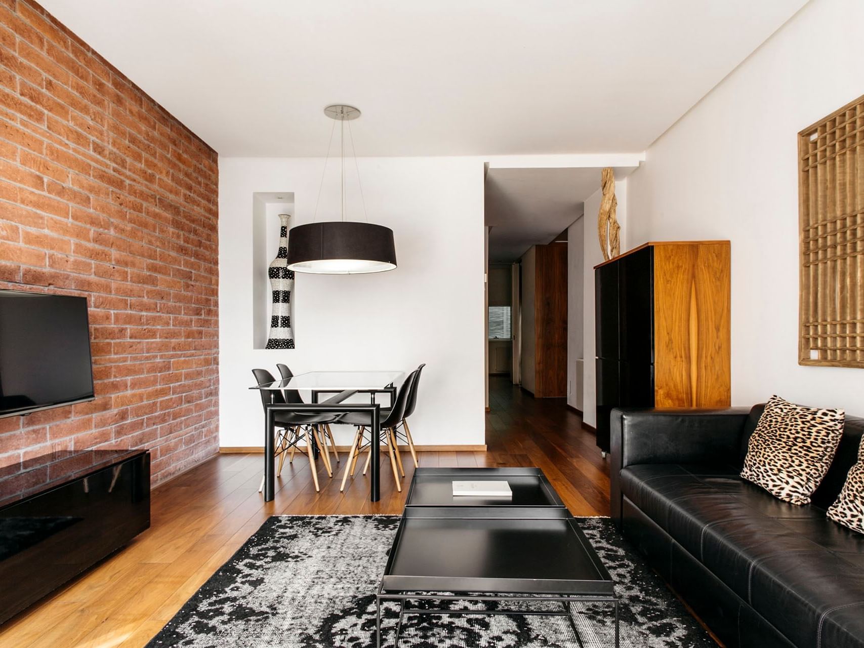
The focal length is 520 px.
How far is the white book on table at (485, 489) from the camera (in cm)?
233.6
